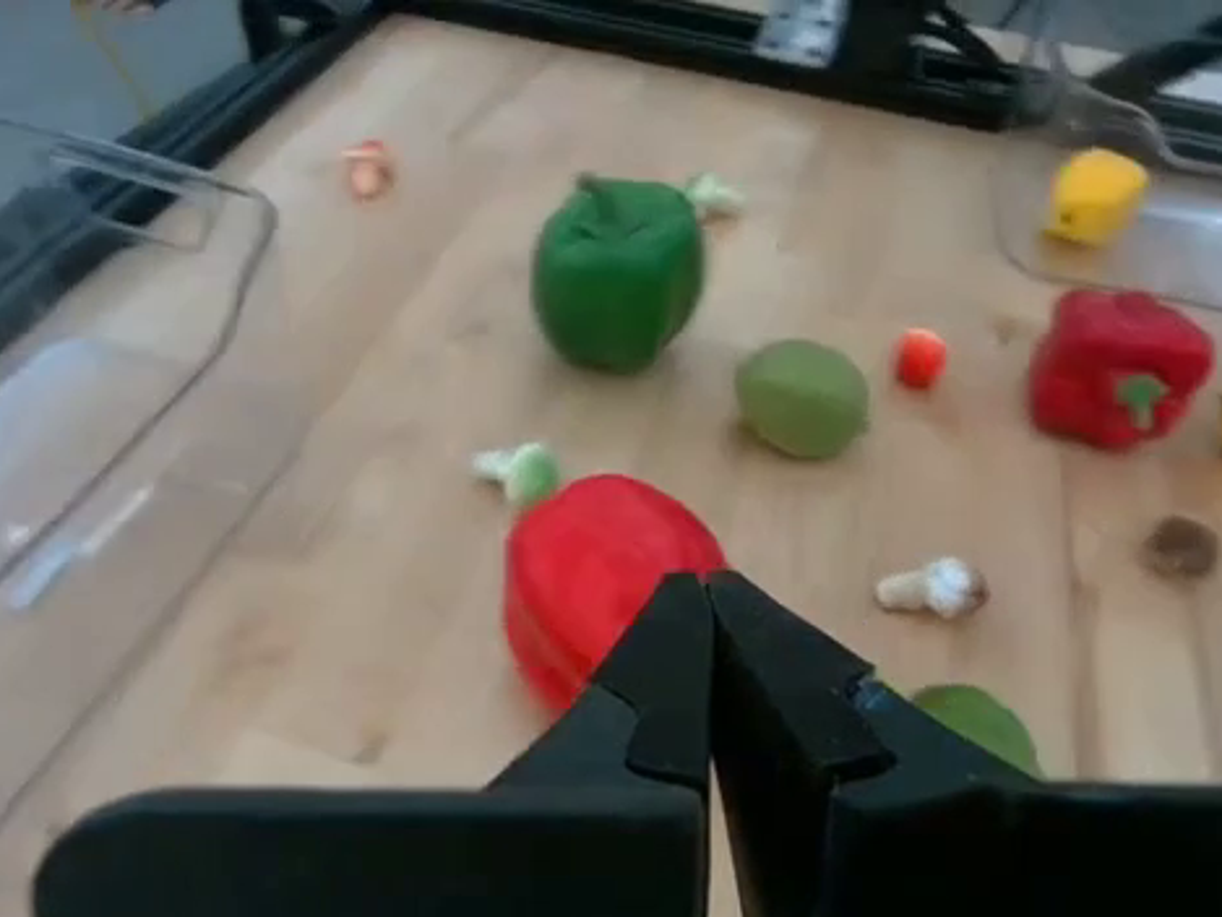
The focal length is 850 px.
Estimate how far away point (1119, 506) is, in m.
0.381
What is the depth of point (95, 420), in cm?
37.2
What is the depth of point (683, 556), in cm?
26.7
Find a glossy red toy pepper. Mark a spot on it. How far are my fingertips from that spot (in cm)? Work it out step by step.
Where the fingertips would meet: at (697, 624), depth: about 11.0 cm
Glossy red toy pepper: at (600, 579), depth: about 25.9 cm
Ahead = object depth - fingertip depth = 25.9 - 11.0 = 14.9 cm
Right of the fingertips: about -1.6 cm
Down from the fingertips: about 1.2 cm
Total distance = sqrt(ahead^2 + right^2 + down^2) = sqrt(14.9^2 + (-1.6)^2 + 1.2^2) = 15.0 cm
